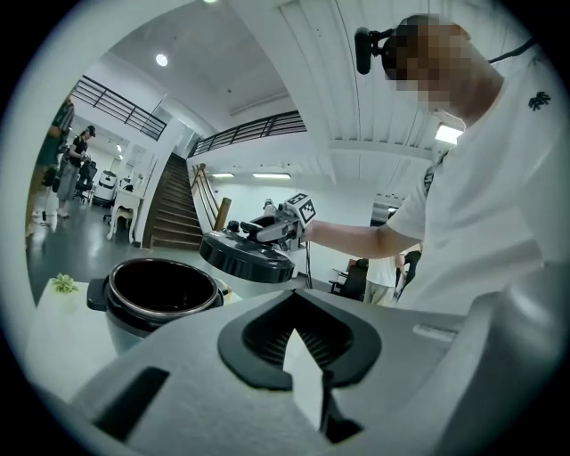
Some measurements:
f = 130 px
* **the spot at pixel (336, 166) distance from viewpoint:** 2.7 meters.
* **the spot at pixel (171, 226) distance from viewpoint:** 2.3 meters.
* **the spot at pixel (356, 198) distance from viewpoint:** 2.9 meters.
* **the spot at pixel (190, 224) distance from viewpoint:** 2.8 meters.
* **the spot at pixel (166, 218) distance from viewpoint:** 2.3 meters.
* **the spot at pixel (353, 216) distance from viewpoint:** 2.9 meters.
* **the spot at pixel (358, 178) observed depth:** 2.9 meters.
